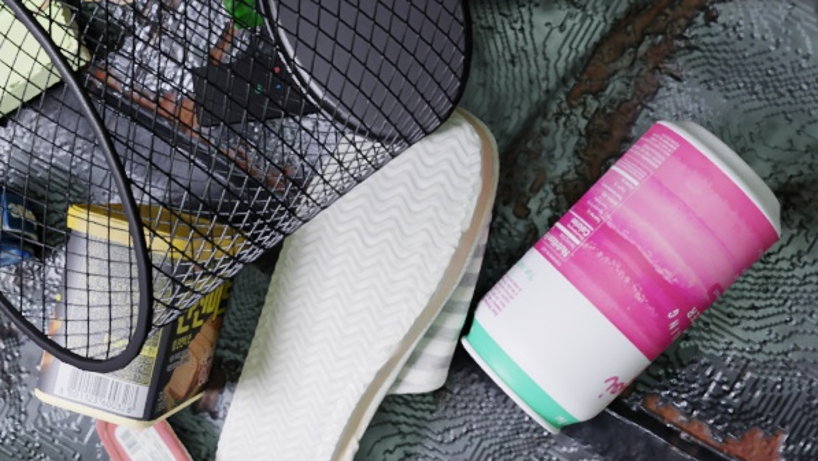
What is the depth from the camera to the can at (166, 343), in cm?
68.7
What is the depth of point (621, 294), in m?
0.626
